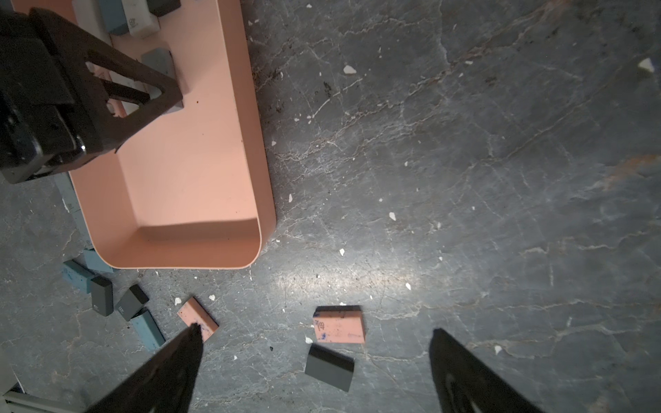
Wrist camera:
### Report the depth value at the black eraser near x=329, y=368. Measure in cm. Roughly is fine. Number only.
22

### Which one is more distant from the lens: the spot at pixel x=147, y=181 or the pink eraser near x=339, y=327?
spot at pixel x=147, y=181

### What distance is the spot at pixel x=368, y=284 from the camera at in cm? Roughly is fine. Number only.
20

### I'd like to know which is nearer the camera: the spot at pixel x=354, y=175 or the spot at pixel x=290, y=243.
spot at pixel x=354, y=175

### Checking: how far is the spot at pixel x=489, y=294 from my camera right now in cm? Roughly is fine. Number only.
18

